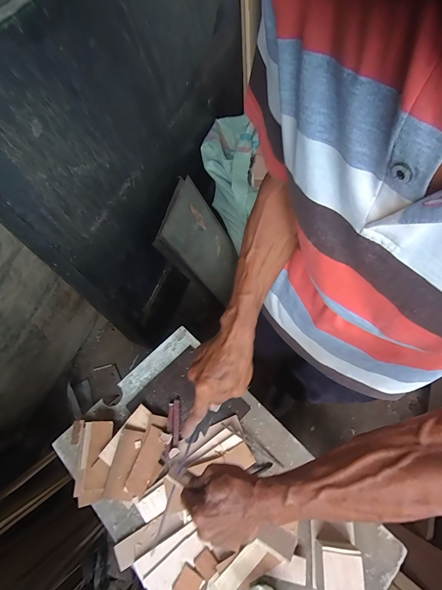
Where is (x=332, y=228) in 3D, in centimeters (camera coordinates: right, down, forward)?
(9.8, -5.8, 25.5)

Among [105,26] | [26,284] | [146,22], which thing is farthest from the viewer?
[26,284]

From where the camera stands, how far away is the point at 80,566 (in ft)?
2.713

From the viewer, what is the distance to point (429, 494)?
242mm

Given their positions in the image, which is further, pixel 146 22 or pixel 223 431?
pixel 146 22

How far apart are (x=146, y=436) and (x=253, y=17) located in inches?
53.23

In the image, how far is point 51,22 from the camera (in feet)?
1.605

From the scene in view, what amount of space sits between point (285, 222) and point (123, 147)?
0.509 m

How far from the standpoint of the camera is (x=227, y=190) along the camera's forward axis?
924 millimetres

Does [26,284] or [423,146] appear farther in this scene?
[26,284]

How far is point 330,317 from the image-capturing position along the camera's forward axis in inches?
14.66

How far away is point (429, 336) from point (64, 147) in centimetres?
63.3

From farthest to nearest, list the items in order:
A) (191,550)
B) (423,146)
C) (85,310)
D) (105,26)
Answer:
(85,310) → (105,26) → (191,550) → (423,146)

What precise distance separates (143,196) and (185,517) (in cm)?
73.6

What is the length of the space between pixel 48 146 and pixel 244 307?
0.459 metres

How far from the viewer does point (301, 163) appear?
0.241m

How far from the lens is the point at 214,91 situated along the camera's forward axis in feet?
3.188

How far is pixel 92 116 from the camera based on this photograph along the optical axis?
22.99 inches

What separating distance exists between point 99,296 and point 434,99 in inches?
30.16

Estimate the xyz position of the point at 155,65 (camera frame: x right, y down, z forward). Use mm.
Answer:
(-168, -589, 736)

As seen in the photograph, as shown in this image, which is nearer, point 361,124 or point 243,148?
point 361,124

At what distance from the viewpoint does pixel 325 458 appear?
1.032ft

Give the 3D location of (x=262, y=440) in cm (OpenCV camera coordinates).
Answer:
(8.2, 28.7, 57.2)
